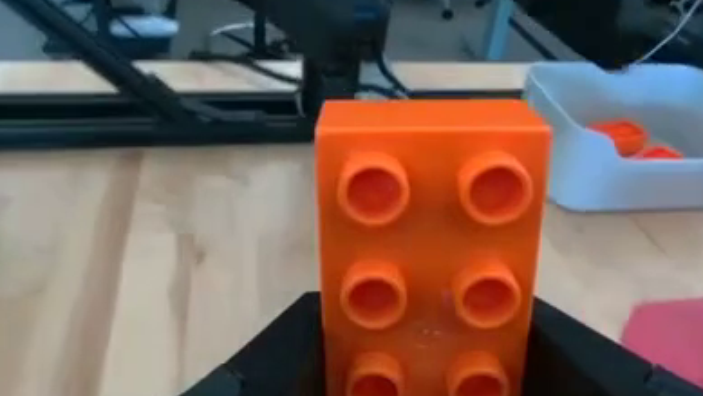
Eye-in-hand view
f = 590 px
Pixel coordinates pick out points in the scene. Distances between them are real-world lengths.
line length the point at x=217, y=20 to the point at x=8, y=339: 2707 mm
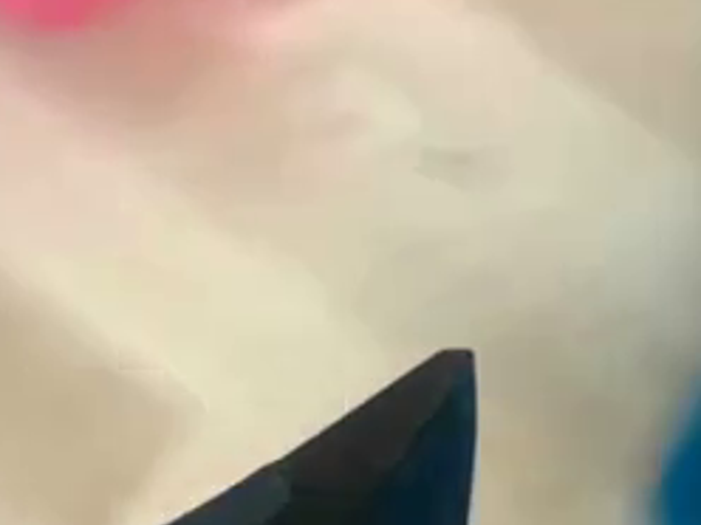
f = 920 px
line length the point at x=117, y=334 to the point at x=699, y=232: 158 mm
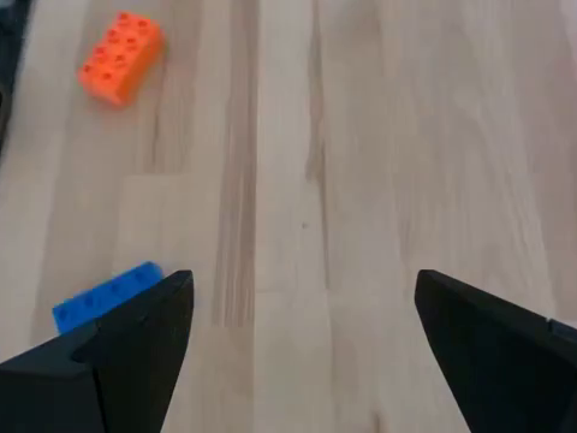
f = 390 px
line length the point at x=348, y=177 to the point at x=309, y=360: 117 mm
